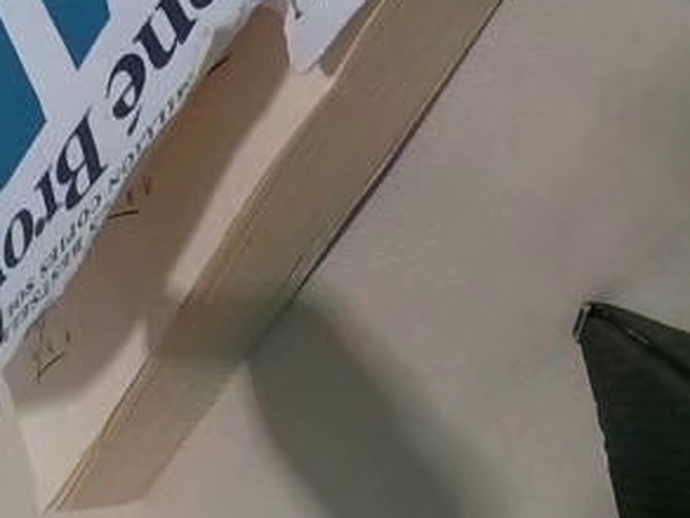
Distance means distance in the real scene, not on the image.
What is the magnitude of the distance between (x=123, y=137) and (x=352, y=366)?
42mm

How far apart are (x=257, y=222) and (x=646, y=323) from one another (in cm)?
4.3

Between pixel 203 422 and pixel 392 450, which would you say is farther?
pixel 203 422

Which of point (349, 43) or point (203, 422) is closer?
point (349, 43)

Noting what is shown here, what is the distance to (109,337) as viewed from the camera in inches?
5.01

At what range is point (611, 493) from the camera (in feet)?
0.349

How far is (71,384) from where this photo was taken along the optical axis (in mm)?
134

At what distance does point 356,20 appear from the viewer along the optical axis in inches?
3.82

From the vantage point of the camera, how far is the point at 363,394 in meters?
0.126

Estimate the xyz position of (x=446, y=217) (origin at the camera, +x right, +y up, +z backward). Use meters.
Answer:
(0.012, 0.005, -0.117)

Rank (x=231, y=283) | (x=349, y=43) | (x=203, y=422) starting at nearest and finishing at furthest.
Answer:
(x=349, y=43) → (x=231, y=283) → (x=203, y=422)

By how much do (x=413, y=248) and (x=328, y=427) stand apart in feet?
0.092

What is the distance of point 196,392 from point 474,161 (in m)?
0.053

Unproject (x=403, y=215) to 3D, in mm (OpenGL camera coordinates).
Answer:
(7, 5, -120)

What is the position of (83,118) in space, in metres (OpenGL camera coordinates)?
(-0.035, 0.019, -0.124)

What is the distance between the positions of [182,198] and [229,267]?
0.034 feet

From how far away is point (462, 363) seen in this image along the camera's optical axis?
0.383 feet

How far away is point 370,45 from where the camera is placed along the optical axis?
0.329ft

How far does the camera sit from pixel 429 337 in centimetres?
11.9

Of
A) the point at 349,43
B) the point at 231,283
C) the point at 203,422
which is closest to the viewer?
the point at 349,43

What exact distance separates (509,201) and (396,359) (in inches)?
0.99

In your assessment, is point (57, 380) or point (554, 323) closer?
point (554, 323)

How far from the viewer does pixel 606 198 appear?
0.343 ft
